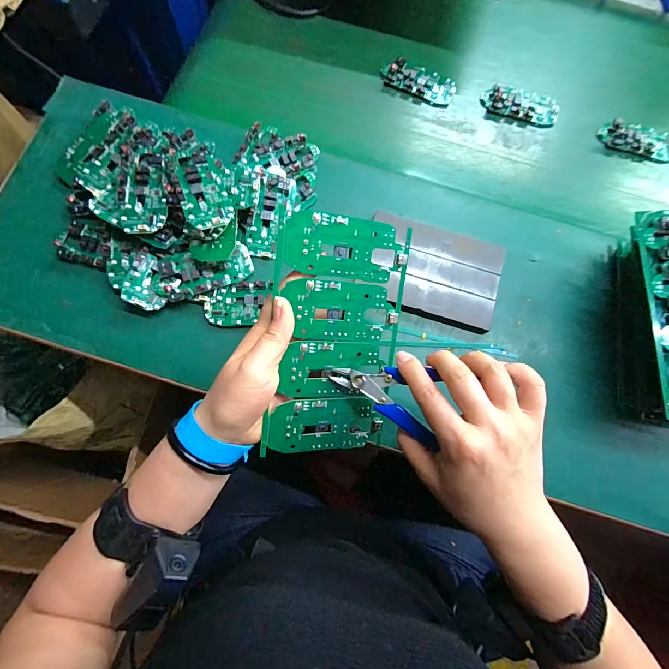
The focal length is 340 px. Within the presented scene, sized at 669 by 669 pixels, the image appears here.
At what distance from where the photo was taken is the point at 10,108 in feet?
1.60

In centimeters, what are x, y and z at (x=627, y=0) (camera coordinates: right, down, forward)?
(41.3, -47.2, 48.7)

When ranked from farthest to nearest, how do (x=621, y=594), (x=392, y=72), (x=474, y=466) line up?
(x=621, y=594) → (x=392, y=72) → (x=474, y=466)

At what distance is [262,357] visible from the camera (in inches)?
9.23

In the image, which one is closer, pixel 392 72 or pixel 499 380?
pixel 499 380

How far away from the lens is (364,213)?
39.8 centimetres

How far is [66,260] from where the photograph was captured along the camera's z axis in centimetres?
35.7

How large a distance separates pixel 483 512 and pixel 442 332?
7.18 inches

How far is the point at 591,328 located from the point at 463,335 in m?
0.13

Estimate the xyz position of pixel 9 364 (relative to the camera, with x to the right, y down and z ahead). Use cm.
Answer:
(-52.7, 4.9, 56.0)

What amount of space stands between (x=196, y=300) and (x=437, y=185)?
11.81 inches

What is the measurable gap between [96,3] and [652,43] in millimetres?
757

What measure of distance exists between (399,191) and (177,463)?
358 millimetres

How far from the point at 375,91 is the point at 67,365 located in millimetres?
622

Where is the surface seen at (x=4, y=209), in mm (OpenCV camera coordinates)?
(-350, -132, 366)

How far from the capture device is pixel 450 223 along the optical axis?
1.283 ft

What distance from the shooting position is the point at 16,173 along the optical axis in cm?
37.7

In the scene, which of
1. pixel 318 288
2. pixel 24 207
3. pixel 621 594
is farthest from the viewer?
pixel 621 594

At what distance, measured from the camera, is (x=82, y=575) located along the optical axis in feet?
0.83

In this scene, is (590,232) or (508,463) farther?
(590,232)

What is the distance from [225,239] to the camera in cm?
34.4

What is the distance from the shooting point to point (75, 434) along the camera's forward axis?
0.51m
